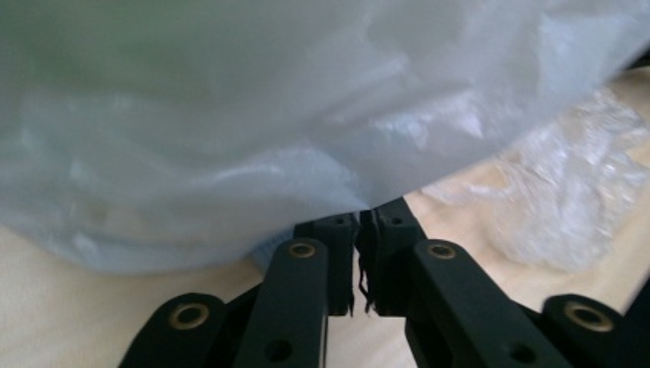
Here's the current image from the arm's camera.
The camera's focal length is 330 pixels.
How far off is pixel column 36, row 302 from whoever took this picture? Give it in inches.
Around 4.9 inches
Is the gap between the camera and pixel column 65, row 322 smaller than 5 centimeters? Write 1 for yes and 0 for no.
0
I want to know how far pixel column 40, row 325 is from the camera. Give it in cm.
Around 12.1 centimeters
